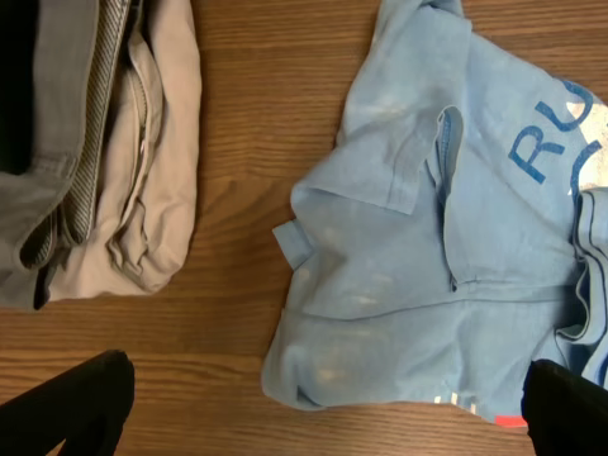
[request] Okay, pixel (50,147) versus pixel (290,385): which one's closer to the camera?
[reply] Pixel (50,147).
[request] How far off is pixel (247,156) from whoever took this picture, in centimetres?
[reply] Roughly 28.7 centimeters.
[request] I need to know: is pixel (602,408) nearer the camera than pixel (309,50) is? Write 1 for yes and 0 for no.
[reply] 1
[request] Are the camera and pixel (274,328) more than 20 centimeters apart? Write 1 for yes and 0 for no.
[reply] 1
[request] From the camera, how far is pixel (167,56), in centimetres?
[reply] Roughly 25.6 centimeters.
